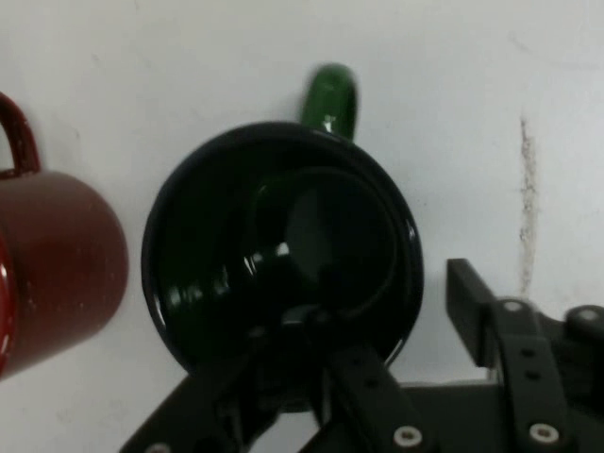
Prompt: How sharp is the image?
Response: Somewhat blurry

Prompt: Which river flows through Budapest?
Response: The Danube

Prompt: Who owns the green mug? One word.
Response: Unknown

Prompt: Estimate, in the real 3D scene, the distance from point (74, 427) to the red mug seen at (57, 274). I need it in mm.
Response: around 107mm

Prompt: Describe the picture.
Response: A dark green mug seen from above and part of a red mug sit on a white surface, with black gripper parts along the bottom edge.

